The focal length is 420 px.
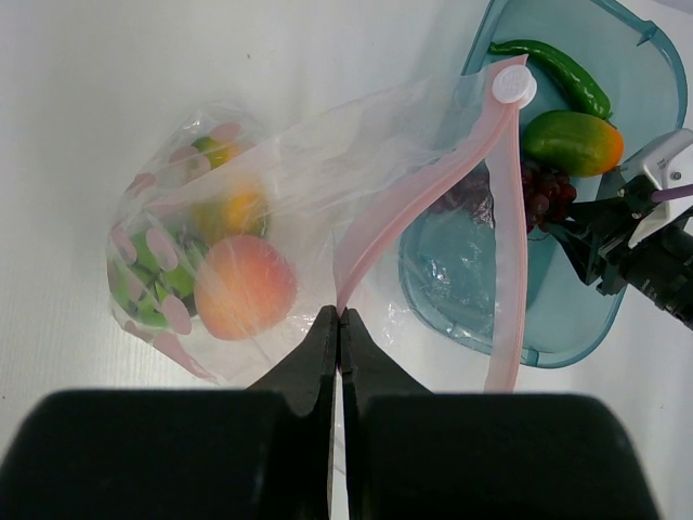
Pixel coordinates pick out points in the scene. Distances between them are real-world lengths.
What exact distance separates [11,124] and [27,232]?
0.094 metres

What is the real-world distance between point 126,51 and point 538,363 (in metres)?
0.489

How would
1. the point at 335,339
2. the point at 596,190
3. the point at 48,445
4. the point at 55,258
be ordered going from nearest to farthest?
1. the point at 48,445
2. the point at 335,339
3. the point at 55,258
4. the point at 596,190

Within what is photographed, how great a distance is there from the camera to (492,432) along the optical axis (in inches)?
1.29

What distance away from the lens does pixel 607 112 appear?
470 millimetres

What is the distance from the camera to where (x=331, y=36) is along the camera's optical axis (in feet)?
1.404

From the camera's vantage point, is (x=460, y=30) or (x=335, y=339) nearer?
(x=335, y=339)

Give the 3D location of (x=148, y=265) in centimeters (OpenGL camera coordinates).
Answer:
(-15.0, -0.2, -31.6)

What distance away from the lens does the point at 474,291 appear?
445 millimetres

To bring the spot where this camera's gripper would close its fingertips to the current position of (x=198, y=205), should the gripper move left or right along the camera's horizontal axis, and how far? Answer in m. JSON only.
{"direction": "left", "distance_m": 0.117}

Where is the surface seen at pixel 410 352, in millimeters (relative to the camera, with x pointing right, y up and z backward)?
(70, -98, -469)

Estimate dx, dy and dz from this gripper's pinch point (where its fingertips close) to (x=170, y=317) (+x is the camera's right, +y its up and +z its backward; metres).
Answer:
(-0.132, -0.021, -0.168)

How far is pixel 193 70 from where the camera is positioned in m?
0.397

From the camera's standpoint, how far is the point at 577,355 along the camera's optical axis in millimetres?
424

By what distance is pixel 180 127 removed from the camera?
0.397 metres

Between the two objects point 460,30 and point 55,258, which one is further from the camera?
point 460,30

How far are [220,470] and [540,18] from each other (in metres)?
0.573

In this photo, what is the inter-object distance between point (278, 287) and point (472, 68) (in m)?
0.329

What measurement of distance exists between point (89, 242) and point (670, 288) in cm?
48.8

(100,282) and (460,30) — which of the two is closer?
(100,282)

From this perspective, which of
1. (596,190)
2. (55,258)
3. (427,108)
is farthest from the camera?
(596,190)

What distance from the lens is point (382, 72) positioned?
443 mm

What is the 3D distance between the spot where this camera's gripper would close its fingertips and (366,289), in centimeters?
30.3

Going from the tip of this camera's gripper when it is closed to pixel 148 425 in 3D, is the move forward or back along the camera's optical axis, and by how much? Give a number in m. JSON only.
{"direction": "back", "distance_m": 0.116}

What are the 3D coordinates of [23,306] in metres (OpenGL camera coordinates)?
(-0.289, -0.038, -0.372)

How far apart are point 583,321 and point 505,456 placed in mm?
486

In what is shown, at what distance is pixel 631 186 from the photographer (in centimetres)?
29.5
